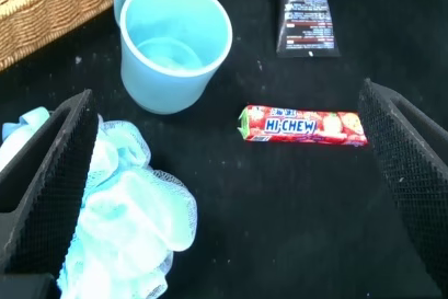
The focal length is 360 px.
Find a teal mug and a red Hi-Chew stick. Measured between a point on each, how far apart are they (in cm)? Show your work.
Teal mug: pixel (173, 42), depth ~ 31.3 cm
Red Hi-Chew stick: pixel (303, 126), depth ~ 32.4 cm
Offset across the image ~ 14.0 cm
Depth offset = 32.4 - 31.3 = 1.1 cm
Straight-line distance = sqrt(offset across the image**2 + depth offset**2) = sqrt(14.0**2 + 1.1**2) = 14.0 cm
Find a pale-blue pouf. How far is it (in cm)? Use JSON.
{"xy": [118, 221], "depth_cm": 19.1}
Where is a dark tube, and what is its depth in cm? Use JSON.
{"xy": [302, 11], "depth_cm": 37.5}
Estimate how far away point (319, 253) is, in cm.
30.0
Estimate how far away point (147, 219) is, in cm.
19.7
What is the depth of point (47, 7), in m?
0.28
